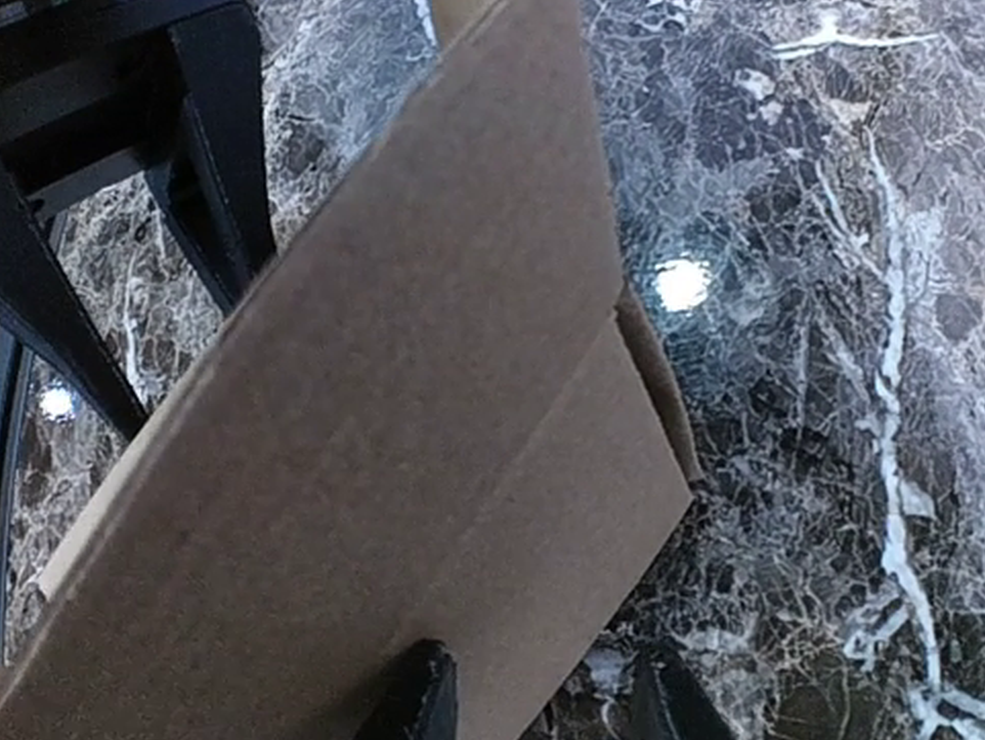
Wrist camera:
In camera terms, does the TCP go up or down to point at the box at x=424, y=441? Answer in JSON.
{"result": "up"}
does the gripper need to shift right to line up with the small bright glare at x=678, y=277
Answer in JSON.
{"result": true}
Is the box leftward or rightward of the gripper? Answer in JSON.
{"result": "left"}
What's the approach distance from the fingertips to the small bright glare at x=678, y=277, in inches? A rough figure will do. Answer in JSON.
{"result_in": 5}
